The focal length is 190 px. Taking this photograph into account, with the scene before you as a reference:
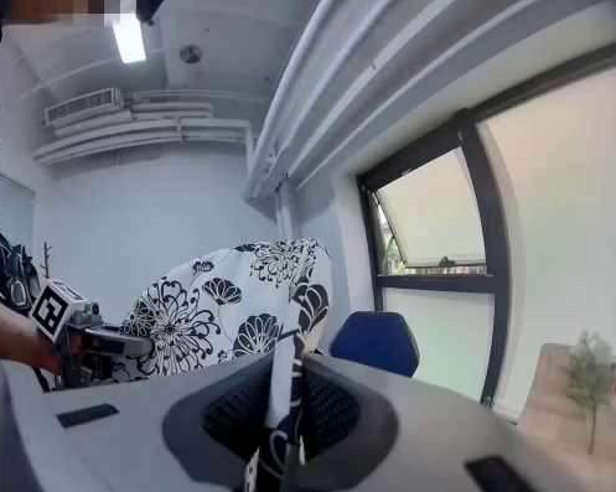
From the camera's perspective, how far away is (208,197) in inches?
75.43

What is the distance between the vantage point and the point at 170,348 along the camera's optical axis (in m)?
0.215

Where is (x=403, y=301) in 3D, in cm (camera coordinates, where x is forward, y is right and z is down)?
(131.2, 72.6, 41.2)

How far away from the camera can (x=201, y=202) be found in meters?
1.869

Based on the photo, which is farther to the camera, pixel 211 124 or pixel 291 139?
pixel 211 124

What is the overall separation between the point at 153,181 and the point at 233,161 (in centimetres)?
97.5

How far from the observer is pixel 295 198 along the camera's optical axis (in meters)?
2.111

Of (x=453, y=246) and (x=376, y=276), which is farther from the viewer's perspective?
(x=376, y=276)

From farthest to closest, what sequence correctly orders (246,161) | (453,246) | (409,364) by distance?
(246,161) > (453,246) > (409,364)

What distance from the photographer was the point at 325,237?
1.612 meters

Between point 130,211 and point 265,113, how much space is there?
1925 mm

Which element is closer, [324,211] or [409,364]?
[409,364]

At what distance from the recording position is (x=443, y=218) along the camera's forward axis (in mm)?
1160

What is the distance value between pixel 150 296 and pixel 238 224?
1.920m

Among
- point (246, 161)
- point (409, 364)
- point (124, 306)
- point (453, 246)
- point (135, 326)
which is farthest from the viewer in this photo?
point (246, 161)

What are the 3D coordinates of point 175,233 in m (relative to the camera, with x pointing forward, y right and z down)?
(1.698, -1.397, -0.146)

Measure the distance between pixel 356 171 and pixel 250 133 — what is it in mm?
1189

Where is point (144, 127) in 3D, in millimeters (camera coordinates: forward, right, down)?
(1277, -1577, -1217)

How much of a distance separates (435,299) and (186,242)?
2.256 metres

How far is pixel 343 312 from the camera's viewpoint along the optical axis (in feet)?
4.694

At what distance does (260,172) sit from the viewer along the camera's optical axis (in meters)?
1.612

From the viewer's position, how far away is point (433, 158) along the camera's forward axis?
974 mm

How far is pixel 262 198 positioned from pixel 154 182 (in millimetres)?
1273
